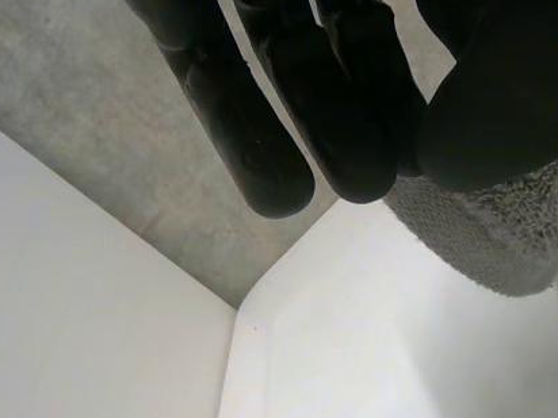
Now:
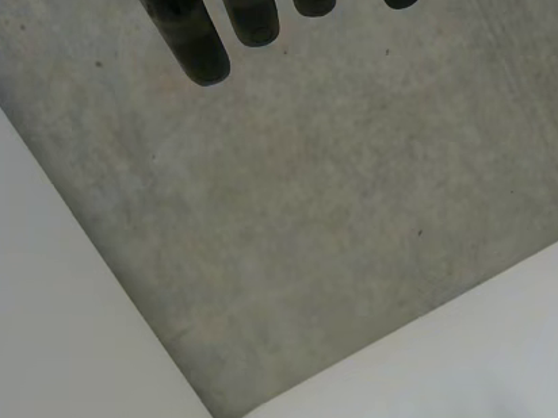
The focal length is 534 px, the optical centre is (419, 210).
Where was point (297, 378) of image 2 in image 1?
[295, 233]
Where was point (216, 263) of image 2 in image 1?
[166, 130]
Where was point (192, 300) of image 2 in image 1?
[155, 180]
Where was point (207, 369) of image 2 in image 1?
[197, 251]
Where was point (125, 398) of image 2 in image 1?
[115, 283]
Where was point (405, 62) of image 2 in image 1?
out of view
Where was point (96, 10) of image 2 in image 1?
out of view
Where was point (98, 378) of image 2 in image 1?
[75, 265]
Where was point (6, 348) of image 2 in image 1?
out of view
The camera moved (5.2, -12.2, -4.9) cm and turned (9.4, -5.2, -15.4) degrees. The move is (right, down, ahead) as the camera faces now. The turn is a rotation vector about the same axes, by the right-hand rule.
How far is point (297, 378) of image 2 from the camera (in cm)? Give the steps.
Match in image 1: (295, 233)
Lens distortion: small
Corrected for the turn = (295, 233) rotated by (-9.4, 5.2, 15.4) degrees = (330, 292)
Parallax in y = 292 - 378 = -86 px
Pixels from centre = 292 - 210 = 82 px
Depth = (focal length · move down - pixels from centre · move ahead) / parallax = (534 · (-12.2) - 82 · (-4.9)) / (-86) = (-6514.8 - (-401.8)) / (-86) = -6113 / (-86) = 71.1 cm
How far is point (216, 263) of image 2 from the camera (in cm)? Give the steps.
Match in image 1: (166, 130)
Lens distortion: small
Corrected for the turn = (166, 130) rotated by (-9.4, 5.2, 15.4) degrees = (244, 164)
Parallax in y = 164 - 263 = -99 px
Pixels from centre = 164 - 210 = -46 px
Depth = (focal length · move down - pixels from centre · move ahead) / parallax = (534 · (-12.2) - (-46) · (-4.9)) / (-99) = (-6514.8 - 225.4) / (-99) = -6740.2 / (-99) = 68.1 cm
